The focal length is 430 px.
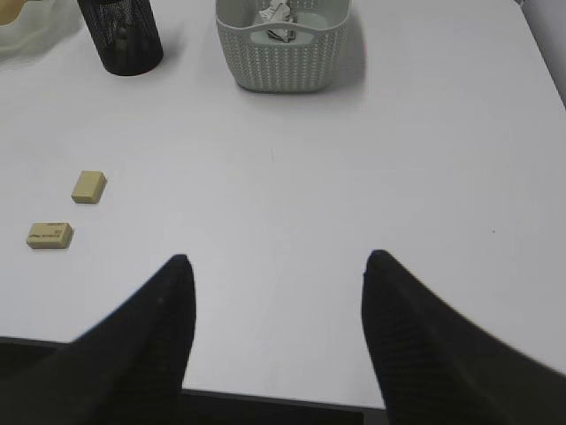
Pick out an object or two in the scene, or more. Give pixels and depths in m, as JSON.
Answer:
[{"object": "erasers", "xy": [49, 235], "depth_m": 0.386}]

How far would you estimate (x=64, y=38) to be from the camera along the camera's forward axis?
0.59m

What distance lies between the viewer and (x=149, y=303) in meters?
0.09

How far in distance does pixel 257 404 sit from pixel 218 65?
39.2 centimetres

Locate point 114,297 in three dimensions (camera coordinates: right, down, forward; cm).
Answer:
(-14.1, 8.4, 36.2)

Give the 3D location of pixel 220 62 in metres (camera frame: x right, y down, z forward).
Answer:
(-0.081, -0.170, 0.552)

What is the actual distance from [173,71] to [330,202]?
0.27 meters

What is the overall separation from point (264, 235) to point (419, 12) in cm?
41.2

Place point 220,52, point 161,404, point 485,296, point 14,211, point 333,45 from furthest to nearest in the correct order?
point 220,52 → point 333,45 → point 14,211 → point 485,296 → point 161,404

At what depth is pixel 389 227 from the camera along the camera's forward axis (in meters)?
0.40

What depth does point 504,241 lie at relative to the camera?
38.7cm

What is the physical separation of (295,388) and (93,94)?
15.93 inches

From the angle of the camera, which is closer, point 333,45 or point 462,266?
point 462,266

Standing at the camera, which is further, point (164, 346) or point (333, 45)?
point (333, 45)

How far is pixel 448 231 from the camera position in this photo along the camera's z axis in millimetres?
394

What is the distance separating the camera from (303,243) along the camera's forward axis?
39.0 centimetres

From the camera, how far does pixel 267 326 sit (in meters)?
0.34

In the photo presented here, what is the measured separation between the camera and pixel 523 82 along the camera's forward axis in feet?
1.69
